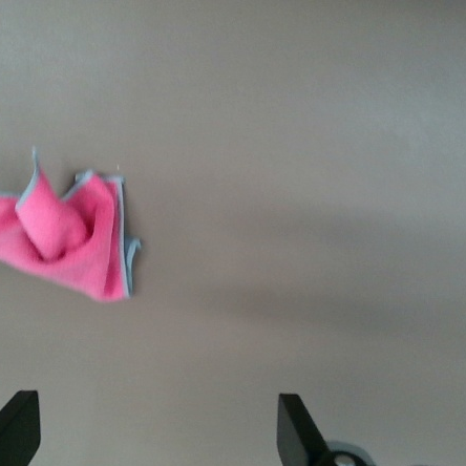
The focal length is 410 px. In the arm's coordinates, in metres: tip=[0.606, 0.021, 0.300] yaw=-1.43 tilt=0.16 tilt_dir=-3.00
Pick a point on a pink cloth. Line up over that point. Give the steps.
Pink cloth: pixel (66, 240)
Going straight down, the gripper lands at: (176, 233)
Error right in the picture ≈ -0.107 m
Error up in the picture ≈ 0.006 m
Picture right, in the arm's axes = (cos(yaw), sin(yaw)) = (cos(-1.43), sin(-1.43)) = (0.140, -0.990)
Picture up, in the arm's axes = (-sin(yaw), cos(yaw)) = (0.990, 0.140)
Move = error right · picture right + error up · picture up = -0.107 · (0.140, -0.990) + 0.006 · (0.990, 0.140) = (-0.009, 0.107) m
Goal = tip + move = (0.606, 0.021) + (-0.009, 0.107) = (0.597, 0.128) m
Length of the move = √((-0.009)² + 0.107²) = 0.107 m
Lined up already (within 0.02 m)? 0.107 ≥ 0.02, so no
